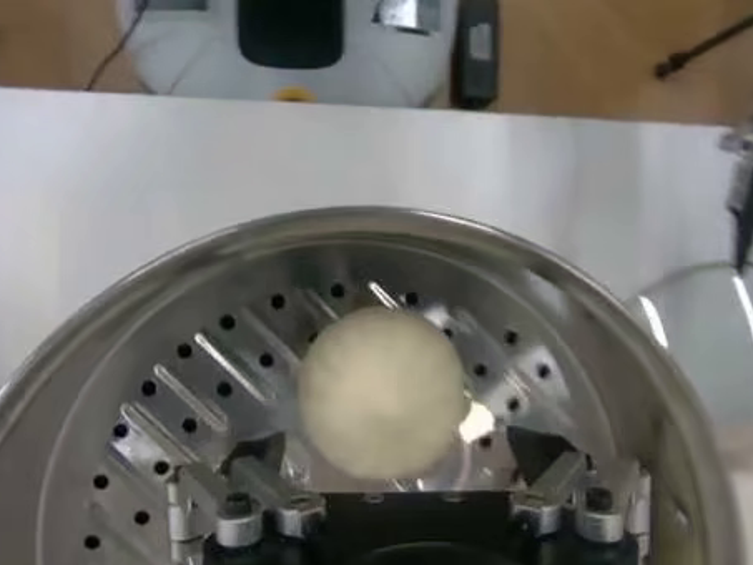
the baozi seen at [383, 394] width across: 7.3 cm.
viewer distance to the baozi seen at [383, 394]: 21.3 cm.
